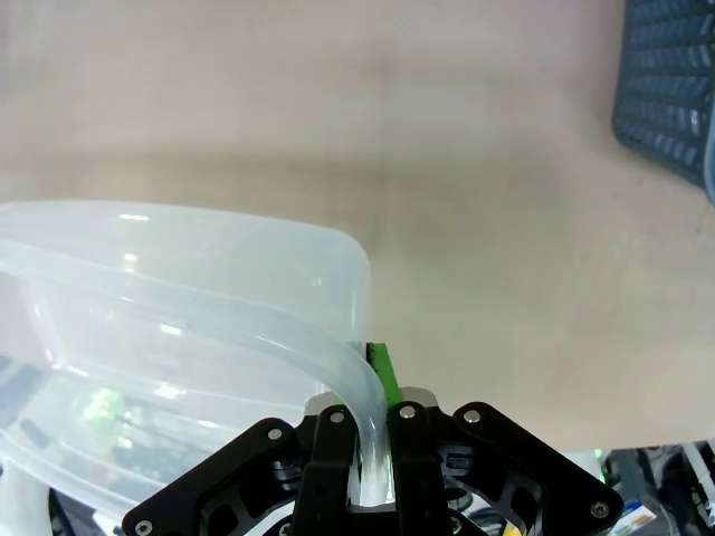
[INFO] depth reading for the spot at pixel (149, 42): 243 mm
[INFO] the spot at pixel (368, 229) z distance from camera: 291 mm
[INFO] the spot at pixel (123, 99) depth from viewpoint: 264 mm
[INFO] the spot at pixel (216, 184) depth from viewpoint: 289 mm
[INFO] camera-to-spot at pixel (266, 24) distance: 233 mm
[INFO] viewer distance to the spot at pixel (302, 106): 258 mm
